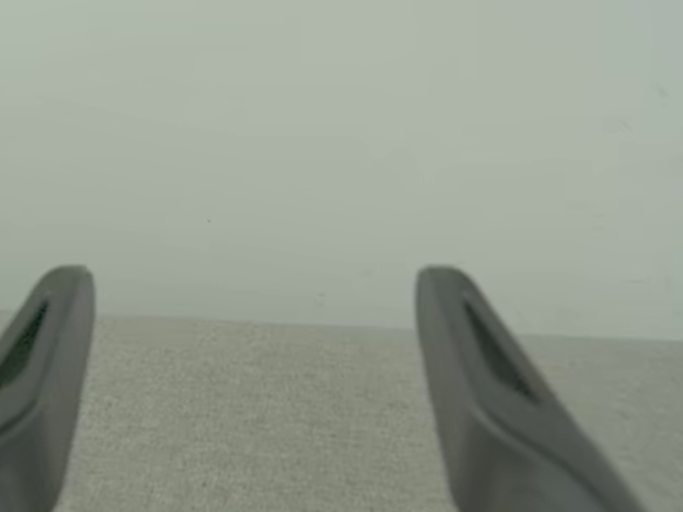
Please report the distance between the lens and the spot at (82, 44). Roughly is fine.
24 in
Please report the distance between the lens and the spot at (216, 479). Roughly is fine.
14 in
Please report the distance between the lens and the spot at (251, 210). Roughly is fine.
26 in
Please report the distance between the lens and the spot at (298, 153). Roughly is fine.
25 in
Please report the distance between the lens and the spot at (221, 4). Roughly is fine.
24 in
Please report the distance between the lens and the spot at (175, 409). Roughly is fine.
16 in
